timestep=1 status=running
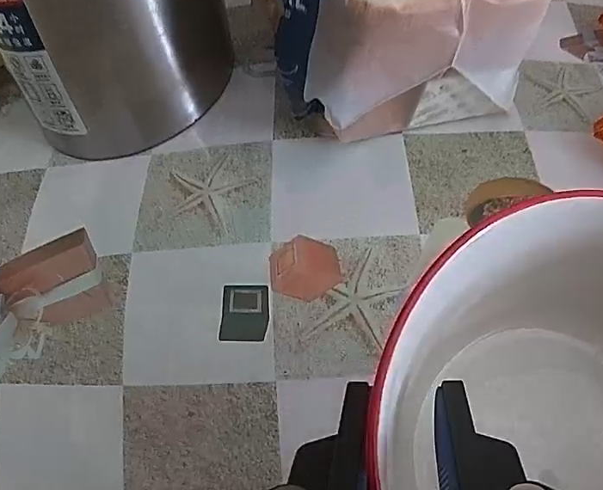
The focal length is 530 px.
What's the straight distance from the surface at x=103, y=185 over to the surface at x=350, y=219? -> 0.128 m
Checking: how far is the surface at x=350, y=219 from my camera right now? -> 0.235 m
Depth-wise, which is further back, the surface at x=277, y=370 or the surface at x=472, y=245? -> the surface at x=277, y=370
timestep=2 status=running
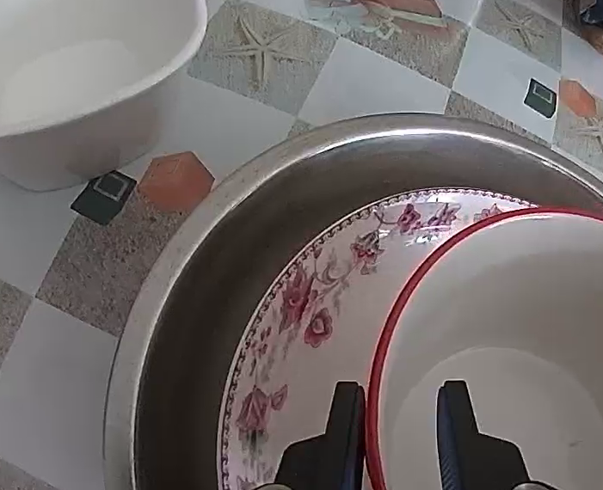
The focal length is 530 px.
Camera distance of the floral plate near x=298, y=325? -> 0.155 m
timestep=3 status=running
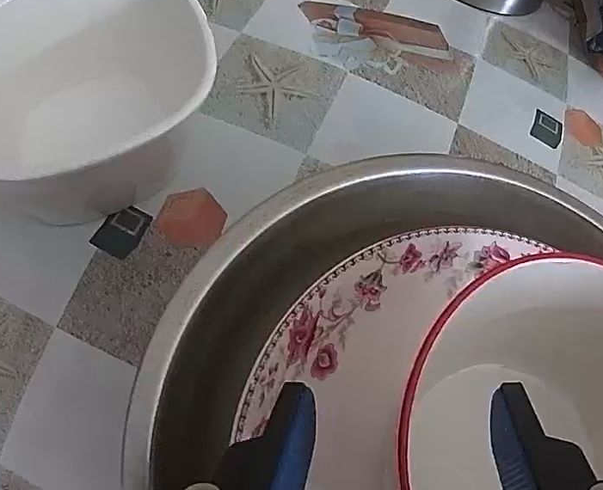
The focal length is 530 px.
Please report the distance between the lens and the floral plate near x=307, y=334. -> 0.161 m
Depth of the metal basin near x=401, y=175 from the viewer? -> 0.185 m
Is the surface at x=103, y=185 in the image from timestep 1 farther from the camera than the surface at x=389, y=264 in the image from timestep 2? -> yes
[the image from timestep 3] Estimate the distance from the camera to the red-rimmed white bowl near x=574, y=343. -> 0.153 m
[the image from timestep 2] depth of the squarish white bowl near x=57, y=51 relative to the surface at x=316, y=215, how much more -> 0.066 m
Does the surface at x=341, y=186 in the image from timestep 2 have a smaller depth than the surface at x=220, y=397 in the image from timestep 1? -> yes
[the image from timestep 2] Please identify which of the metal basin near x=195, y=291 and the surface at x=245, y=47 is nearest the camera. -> the metal basin near x=195, y=291
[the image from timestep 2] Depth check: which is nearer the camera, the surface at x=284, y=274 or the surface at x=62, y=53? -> the surface at x=284, y=274
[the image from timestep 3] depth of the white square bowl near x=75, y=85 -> 0.241 m
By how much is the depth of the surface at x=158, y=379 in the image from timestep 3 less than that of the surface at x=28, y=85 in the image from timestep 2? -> 0.079 m
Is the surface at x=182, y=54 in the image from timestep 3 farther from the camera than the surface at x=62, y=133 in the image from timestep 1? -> no
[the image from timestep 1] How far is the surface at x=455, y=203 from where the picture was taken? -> 0.235 m
